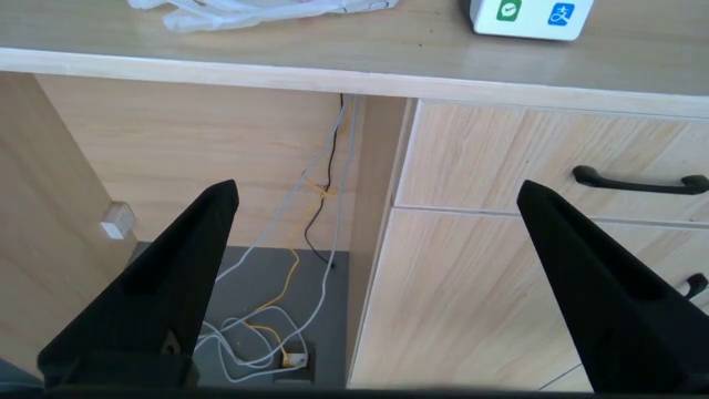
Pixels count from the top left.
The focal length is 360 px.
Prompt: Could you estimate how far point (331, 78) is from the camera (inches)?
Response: 11.1 inches.

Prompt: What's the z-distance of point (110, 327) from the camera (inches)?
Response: 2.8 inches.

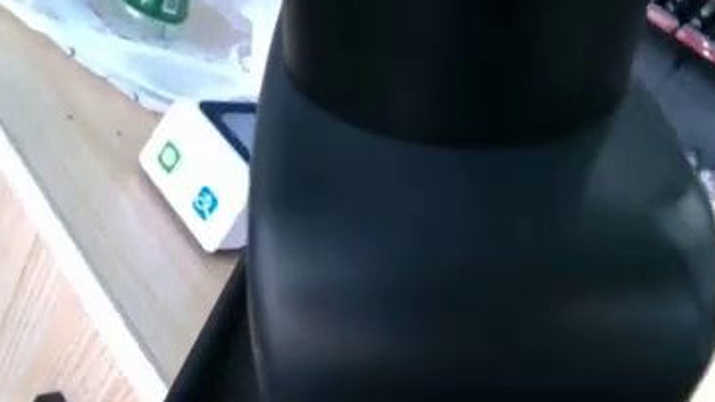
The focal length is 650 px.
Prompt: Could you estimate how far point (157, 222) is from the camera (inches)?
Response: 16.0 inches.

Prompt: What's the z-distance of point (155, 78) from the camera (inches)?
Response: 20.6 inches.

